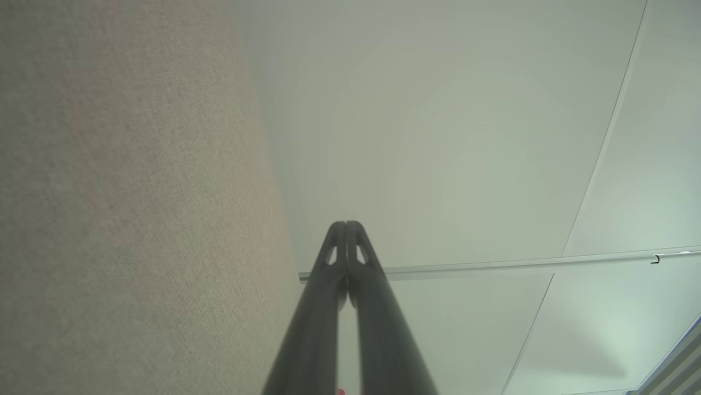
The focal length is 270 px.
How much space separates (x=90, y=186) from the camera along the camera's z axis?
136 millimetres

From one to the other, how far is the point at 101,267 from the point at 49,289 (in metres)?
0.026

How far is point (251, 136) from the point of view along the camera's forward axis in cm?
36.4

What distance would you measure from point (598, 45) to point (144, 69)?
31.28 inches

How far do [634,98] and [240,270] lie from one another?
2.912 ft

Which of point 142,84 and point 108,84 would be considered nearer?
point 108,84

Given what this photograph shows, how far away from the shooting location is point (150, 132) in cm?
17.8

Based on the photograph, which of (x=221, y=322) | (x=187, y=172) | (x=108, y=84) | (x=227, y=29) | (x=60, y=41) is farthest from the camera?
(x=227, y=29)

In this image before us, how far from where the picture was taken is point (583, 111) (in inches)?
23.87

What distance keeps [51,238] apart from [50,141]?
0.147 feet

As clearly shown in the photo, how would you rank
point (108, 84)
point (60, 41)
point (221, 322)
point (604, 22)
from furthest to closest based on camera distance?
point (604, 22)
point (221, 322)
point (108, 84)
point (60, 41)

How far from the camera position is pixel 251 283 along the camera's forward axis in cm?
31.5

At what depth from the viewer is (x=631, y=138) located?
2.053 feet

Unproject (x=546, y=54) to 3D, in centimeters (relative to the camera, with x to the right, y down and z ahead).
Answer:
(41.7, -33.3, 55.2)

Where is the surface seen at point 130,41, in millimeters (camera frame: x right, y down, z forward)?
(-141, -109, 166)

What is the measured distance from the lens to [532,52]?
55.5cm

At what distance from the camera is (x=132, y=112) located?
0.540ft

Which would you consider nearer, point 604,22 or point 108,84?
point 108,84

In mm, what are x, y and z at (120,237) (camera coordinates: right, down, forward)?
(-134, 15, 153)

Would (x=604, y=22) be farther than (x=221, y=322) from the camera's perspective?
Yes

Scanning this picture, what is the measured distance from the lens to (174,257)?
0.637 feet

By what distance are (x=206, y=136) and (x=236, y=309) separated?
174mm

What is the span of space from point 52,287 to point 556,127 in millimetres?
846
